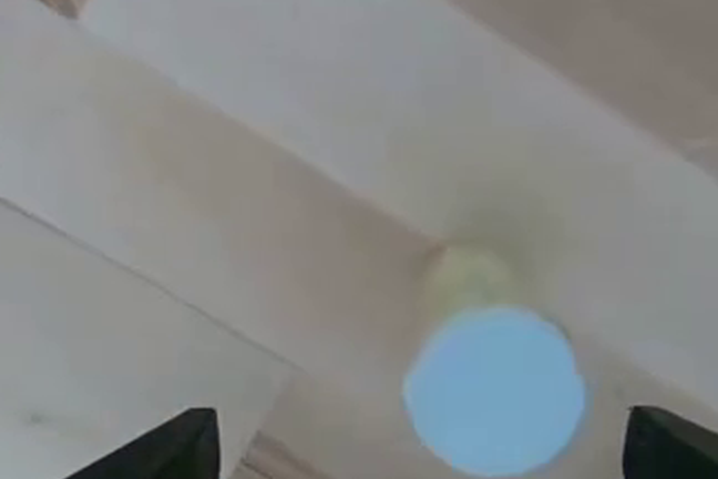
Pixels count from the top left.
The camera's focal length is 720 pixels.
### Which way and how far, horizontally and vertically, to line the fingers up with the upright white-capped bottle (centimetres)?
right by 1.0 cm; up by 0.8 cm

